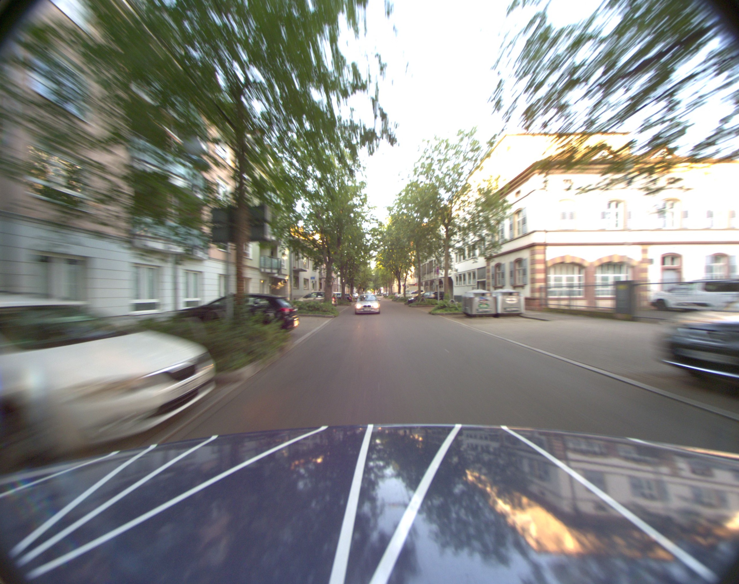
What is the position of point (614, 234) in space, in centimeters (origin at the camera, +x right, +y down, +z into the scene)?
(1596, -397, 1701)

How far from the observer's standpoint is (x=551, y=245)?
16916 millimetres

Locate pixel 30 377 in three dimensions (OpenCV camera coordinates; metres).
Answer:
(-3.15, 0.76, 2.40)

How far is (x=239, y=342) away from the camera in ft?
18.8

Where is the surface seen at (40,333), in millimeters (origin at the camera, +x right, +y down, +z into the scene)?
(-3721, 432, 2919)

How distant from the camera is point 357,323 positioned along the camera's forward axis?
13.5 m

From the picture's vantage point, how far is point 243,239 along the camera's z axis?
6032 millimetres

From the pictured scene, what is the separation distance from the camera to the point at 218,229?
8025 mm

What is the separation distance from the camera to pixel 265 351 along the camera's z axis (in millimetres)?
6286

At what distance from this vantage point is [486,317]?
581 inches

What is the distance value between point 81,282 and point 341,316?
40.2ft

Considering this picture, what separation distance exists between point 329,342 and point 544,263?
1551 centimetres

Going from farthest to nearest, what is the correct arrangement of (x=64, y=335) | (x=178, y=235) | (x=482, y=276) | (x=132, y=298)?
1. (x=482, y=276)
2. (x=132, y=298)
3. (x=178, y=235)
4. (x=64, y=335)

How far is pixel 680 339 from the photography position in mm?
4260

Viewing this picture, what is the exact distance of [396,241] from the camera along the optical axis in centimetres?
2912

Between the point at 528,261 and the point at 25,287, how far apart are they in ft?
75.0

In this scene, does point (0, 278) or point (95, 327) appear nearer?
point (95, 327)

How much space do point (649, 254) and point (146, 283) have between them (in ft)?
92.8

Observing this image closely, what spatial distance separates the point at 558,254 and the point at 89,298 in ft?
76.1

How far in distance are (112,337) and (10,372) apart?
139 centimetres

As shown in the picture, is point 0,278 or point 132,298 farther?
point 132,298

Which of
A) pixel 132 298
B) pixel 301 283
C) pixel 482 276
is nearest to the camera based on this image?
pixel 132 298
